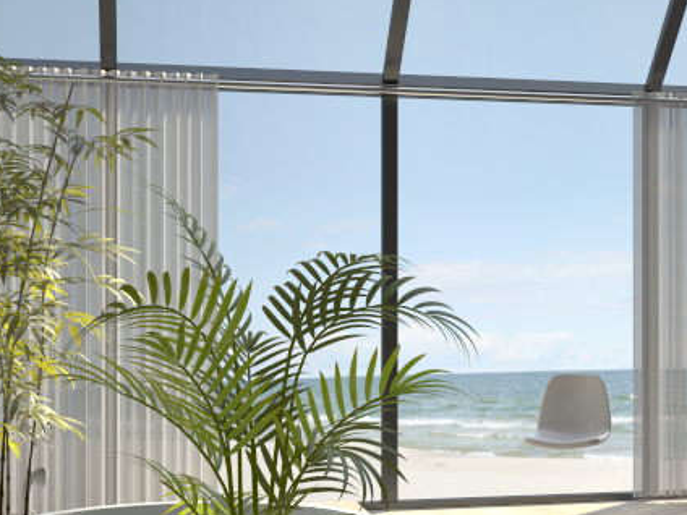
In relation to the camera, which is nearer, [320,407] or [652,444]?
[652,444]

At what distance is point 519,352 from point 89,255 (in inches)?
439

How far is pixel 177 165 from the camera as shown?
6878mm

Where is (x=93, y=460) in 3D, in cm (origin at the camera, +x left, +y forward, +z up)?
(114, 679, -94)

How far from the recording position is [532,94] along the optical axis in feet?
23.3

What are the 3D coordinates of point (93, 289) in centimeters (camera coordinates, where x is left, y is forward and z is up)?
(114, 682, -15)

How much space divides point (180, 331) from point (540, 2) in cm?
1515

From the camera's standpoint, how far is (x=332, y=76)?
7.11m

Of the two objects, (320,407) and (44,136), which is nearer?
(44,136)

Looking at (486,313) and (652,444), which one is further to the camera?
(486,313)

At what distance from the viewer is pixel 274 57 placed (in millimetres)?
17428

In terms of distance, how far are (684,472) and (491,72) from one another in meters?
10.9

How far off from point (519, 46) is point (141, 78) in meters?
11.3

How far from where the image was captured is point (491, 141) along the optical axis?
17521 mm

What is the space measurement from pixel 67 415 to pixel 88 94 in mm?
1480

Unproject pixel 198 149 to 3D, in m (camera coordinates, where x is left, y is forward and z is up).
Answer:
(0.67, 6.88, 0.50)

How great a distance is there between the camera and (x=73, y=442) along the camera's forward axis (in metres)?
6.81

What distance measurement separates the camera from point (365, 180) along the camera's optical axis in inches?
689

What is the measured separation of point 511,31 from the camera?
17.6 m

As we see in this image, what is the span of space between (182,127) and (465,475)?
1122 centimetres

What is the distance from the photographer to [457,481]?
17.4m
